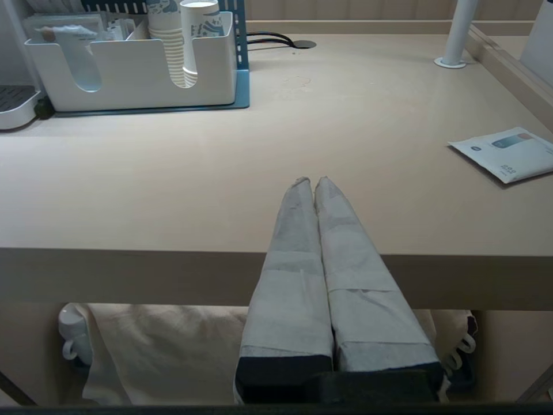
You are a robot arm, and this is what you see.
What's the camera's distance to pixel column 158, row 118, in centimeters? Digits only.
56.0
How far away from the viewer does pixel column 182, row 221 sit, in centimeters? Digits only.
38.6
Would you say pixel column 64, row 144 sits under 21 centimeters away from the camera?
No
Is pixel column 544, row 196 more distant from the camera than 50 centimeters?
No
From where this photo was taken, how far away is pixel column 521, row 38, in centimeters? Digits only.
81.6
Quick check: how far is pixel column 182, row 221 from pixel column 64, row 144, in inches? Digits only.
9.6
